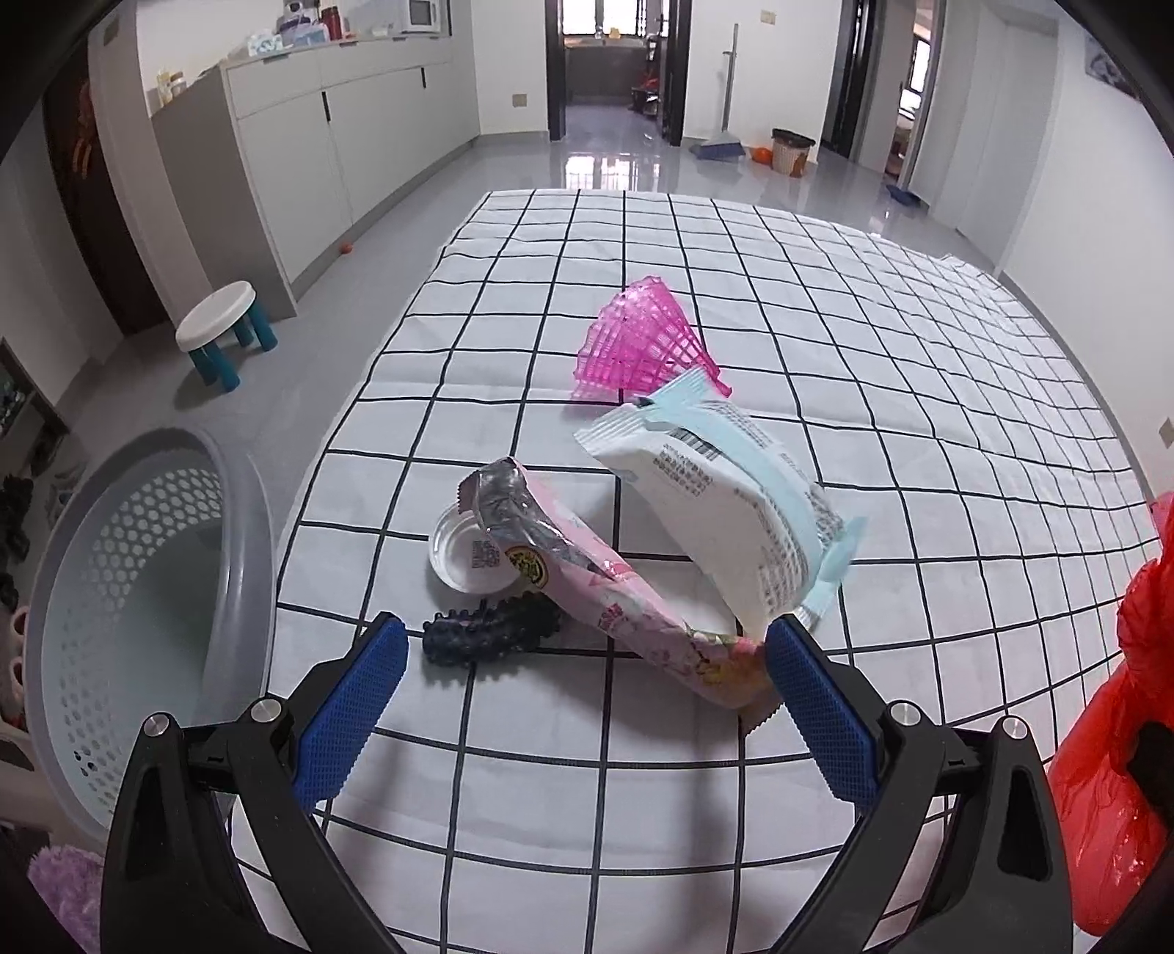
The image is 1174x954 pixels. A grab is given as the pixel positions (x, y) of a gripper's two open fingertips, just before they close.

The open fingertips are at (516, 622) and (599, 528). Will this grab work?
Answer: Yes

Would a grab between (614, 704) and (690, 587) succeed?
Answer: Yes

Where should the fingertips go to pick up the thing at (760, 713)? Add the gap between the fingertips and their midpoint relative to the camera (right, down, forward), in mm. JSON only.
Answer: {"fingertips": [[569, 666], [654, 571]], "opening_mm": 45, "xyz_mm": [9, 42, 146]}

